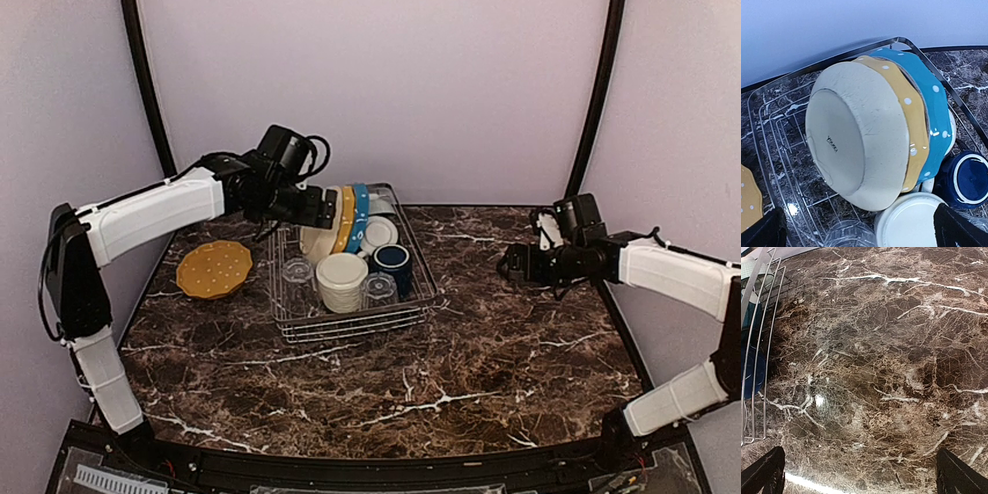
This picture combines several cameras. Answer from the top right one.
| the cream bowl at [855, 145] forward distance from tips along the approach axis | 8.7 centimetres |
